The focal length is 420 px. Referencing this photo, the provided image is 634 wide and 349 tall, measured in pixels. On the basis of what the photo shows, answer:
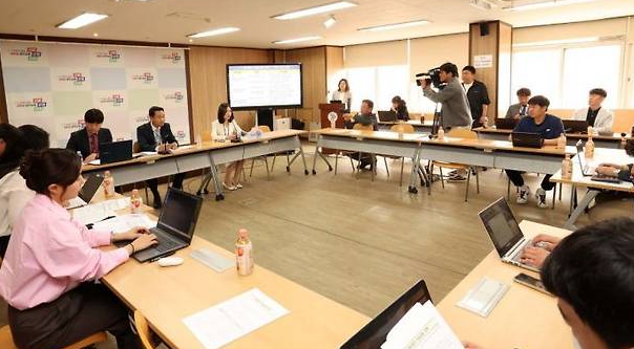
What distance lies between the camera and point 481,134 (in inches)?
268

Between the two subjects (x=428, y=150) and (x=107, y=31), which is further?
(x=107, y=31)

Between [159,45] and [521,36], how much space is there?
7.13m

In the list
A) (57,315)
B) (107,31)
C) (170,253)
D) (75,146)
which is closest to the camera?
(57,315)

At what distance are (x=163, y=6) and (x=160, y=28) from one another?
6.19 feet

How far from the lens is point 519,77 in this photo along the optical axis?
831 centimetres

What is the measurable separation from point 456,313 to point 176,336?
3.30ft

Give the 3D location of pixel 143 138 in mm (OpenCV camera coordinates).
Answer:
(-2307, -473, 5576)

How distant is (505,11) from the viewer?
608 cm

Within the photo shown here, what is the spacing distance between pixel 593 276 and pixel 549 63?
862 cm

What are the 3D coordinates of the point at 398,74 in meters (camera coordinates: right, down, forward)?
(1.92, -2.35, 9.90)

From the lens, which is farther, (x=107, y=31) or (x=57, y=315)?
(x=107, y=31)

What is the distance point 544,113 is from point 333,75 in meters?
6.42

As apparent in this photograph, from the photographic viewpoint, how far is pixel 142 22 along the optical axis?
6011 mm

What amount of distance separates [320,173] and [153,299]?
18.3 ft

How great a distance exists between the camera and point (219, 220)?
4922 mm

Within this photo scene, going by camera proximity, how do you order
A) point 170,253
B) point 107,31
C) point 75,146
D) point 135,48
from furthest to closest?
point 135,48, point 107,31, point 75,146, point 170,253

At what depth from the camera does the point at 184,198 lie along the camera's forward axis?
2327 millimetres

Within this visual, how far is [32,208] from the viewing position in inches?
70.2

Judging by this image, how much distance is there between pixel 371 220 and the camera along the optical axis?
4788 mm

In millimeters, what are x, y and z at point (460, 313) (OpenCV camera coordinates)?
(531, 517, 1541)

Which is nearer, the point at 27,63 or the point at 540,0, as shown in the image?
the point at 540,0

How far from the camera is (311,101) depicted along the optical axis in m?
11.0
